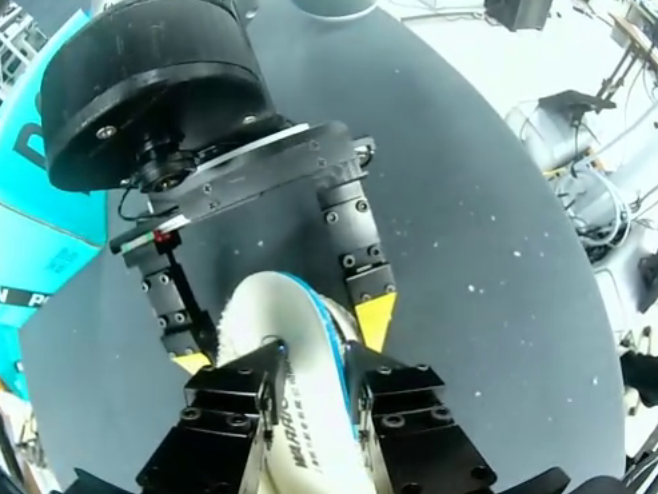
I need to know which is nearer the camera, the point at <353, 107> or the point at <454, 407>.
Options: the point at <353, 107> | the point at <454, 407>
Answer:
the point at <454, 407>
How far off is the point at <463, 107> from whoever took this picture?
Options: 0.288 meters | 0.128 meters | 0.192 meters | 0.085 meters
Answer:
0.192 meters
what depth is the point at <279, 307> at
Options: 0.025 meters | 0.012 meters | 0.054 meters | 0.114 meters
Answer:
0.114 meters
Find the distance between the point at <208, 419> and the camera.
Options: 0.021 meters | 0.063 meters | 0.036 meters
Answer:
0.063 meters
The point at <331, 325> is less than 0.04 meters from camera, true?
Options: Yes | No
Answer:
No
